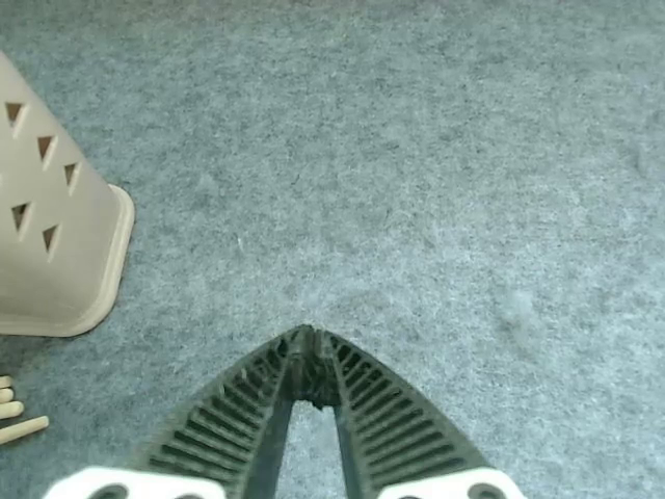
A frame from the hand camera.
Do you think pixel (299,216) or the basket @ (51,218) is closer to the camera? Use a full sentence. Checking pixel (299,216) against the basket @ (51,218), the one with less depth is the basket @ (51,218).
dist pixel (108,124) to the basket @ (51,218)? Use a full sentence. Taking depth into account, pixel (108,124) and the basket @ (51,218) are 98 millimeters apart.
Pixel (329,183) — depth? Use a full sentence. Pixel (329,183) appears at a camera distance of 224 millimeters.
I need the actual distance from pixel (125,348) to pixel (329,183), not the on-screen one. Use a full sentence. Measured in 3D, the distance from pixel (125,348) to pixel (329,183) is 114 millimeters.
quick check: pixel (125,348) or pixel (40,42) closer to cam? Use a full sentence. Of the two, pixel (125,348) and pixel (40,42), the one nearest the camera is pixel (125,348).
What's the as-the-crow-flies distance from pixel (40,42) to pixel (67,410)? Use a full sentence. A string stretched from pixel (40,42) to pixel (67,410) would measure 210 millimeters.
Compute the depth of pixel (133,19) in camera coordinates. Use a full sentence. The camera is separated from pixel (133,19) by 273 millimeters.
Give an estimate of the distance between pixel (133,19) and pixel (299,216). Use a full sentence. The real-world distance between pixel (133,19) and pixel (299,216) is approximately 167 millimeters.
